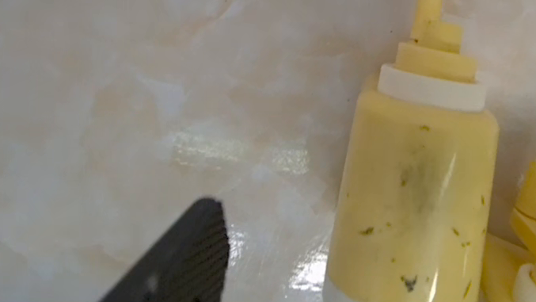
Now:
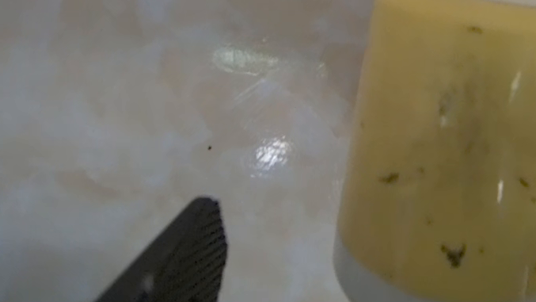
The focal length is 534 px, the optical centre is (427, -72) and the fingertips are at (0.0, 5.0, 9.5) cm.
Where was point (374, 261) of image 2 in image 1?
[353, 291]
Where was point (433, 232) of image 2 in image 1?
[396, 267]
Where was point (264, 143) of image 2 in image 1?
[256, 219]
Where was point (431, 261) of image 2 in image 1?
[394, 287]
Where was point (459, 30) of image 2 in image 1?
[414, 128]
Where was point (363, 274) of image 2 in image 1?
[345, 301]
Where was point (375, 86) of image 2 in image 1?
[357, 166]
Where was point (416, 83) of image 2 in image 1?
[386, 164]
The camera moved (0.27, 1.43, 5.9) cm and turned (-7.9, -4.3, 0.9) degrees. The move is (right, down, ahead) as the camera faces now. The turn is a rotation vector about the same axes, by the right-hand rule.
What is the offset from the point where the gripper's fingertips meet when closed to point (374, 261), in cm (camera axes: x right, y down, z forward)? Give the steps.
Match in image 1: (353, 291)
Lens distortion: small, but non-square pixels can throw off triangulation
Estimated depth ≈ 9.9 cm
Right of the camera ≈ -1.0 cm
Down from the camera ≈ 5.8 cm
From the fingertips = (right, down, depth) − fingertips = (-1.0, 5.8, 9.9) − (0.0, 5.0, 9.5) = (-1.0, 0.8, 0.4) cm
Between the fingers? yes
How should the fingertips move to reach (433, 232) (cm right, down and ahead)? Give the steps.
Match in image 1: (396, 267)
Lens distortion: small, but non-square pixels can throw off triangulation
Estimated depth ≈ 9.6 cm
Right of the camera ≈ 0.1 cm
Down from the camera ≈ 5.1 cm
From the fingertips = (right, down, depth) − fingertips = (0.1, 5.1, 9.6) − (0.0, 5.0, 9.5) = (0.1, 0.1, 0.1) cm
Between the fingers? yes
